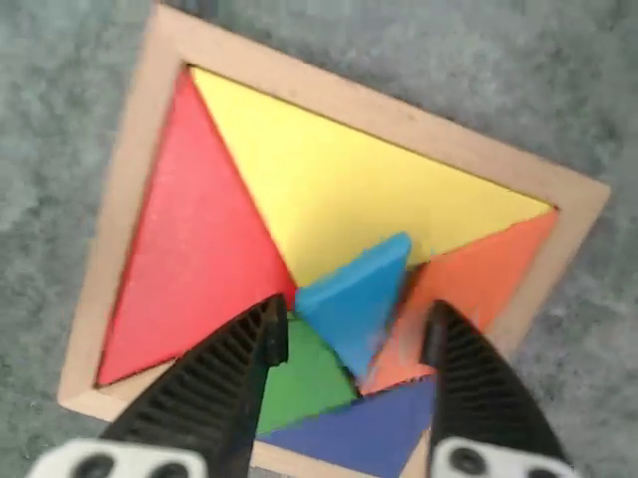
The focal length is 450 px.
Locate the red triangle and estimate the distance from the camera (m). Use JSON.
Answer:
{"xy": [190, 250], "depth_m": 0.124}

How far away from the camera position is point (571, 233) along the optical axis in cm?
12.0

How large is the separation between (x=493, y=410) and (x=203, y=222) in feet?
0.27

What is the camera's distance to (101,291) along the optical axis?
0.422ft

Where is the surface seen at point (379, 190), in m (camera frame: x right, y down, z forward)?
(0.013, -0.013, 0.117)

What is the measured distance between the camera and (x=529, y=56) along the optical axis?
11.1cm

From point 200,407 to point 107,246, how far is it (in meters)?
0.06

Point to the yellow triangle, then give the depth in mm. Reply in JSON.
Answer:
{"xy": [339, 179], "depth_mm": 116}

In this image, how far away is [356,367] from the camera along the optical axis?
0.13m

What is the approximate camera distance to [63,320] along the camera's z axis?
0.14 metres

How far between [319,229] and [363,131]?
28 millimetres

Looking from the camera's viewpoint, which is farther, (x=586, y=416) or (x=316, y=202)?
(x=586, y=416)

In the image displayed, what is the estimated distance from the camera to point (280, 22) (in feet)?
0.36

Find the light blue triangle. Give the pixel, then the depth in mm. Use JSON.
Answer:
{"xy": [354, 300], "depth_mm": 124}

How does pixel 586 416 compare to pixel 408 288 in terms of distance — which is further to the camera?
pixel 586 416

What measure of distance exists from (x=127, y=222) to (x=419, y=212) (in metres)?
0.08

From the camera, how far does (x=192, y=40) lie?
104 millimetres

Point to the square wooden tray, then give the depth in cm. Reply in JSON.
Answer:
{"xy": [121, 190], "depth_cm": 11.8}

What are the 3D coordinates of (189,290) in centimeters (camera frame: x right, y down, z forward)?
(-4.0, 1.5, 12.8)

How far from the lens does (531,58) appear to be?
111 millimetres
